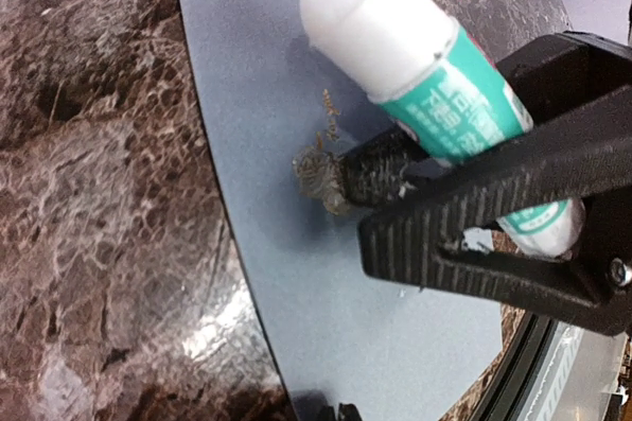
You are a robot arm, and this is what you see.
**Would getting the grey-blue paper at (389, 349) to the small white round cap at (373, 22) involve moving it closer to the camera or farther from the camera?**
closer

**Which way, up or down in the image, would the small white round cap at (373, 22) have to slide to end up at the grey-blue paper at (389, 349)?**
down

**Compared with the grey-blue paper at (389, 349), is the gripper farther left? Write 1 for yes and 0 for no.**
1

